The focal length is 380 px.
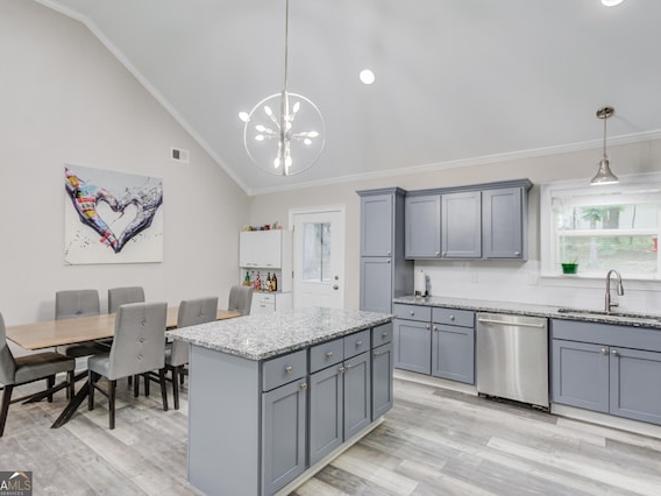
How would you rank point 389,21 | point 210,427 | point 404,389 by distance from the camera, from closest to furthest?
point 210,427 → point 389,21 → point 404,389

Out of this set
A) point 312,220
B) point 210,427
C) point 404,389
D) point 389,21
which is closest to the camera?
point 210,427

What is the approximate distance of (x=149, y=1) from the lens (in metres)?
3.89

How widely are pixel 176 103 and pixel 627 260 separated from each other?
18.4ft

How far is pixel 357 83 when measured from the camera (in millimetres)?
3984

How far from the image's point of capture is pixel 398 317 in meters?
4.24

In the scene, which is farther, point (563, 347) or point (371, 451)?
point (563, 347)

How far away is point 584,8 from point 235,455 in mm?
3689

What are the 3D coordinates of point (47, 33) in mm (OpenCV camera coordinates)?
(-3115, -2361, 4172)

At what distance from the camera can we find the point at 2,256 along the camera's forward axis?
12.9ft

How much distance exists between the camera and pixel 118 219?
4797mm

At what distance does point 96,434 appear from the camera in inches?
115

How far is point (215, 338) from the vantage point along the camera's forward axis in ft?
7.25

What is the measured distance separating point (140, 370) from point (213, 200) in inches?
129

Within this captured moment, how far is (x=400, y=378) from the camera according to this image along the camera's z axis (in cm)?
431

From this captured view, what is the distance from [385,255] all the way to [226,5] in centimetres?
304

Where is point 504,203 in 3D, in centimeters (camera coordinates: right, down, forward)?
(177, -46, 387)

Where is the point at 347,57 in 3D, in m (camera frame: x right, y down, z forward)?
(0.17, -1.88, 3.76)

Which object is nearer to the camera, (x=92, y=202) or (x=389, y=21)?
(x=389, y=21)

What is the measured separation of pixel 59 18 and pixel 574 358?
630cm

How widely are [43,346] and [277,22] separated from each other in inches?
136

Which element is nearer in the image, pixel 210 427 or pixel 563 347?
pixel 210 427

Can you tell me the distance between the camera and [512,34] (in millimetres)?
3023
